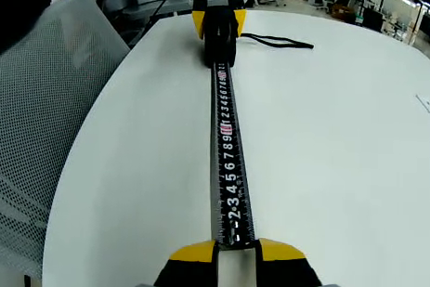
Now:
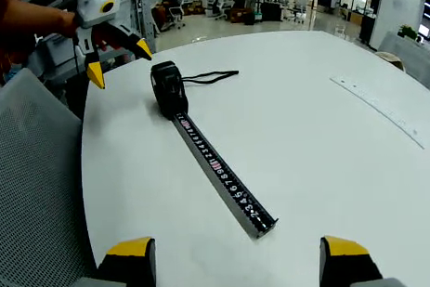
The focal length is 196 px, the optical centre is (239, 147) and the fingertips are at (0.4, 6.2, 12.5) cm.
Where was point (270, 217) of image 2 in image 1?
[251, 231]
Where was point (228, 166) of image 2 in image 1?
[240, 136]
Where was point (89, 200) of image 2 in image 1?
[89, 122]
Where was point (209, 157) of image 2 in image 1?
[225, 117]
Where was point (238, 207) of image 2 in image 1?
[218, 195]
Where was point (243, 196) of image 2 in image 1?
[235, 183]
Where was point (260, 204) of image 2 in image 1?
[249, 205]
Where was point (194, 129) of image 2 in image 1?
[228, 83]
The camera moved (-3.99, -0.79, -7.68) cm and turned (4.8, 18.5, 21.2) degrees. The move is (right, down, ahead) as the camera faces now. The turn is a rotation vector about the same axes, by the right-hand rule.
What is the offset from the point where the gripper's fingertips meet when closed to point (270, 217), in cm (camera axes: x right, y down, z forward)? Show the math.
Match in image 1: (251, 231)
Lens distortion: small
Without the rotation = (251, 231) rotated by (-4.8, -18.5, -21.2) degrees = (222, 253)
Parallax in x = 222 − 270 = -48 px
Pixels from centre = 222 − 239 = -17 px
Depth = (focal length × move right − pixels from centre × move ahead) / parallax = (196 × (-3.99) − (-17) × (-7.68)) / (-48) = (-782.04 − 130.56) / (-48) = -912.6 / (-48) = 19.0 cm
Right of the camera ≈ 3.2 cm
Down from the camera ≈ 7.1 cm
From the fingertips = (right, down, depth) − fingertips = (3.2, 7.1, 19.0) − (0.4, 6.2, 12.5) = (2.8, 0.9, 6.5) cm
Would closing now pinch that exact spot? no
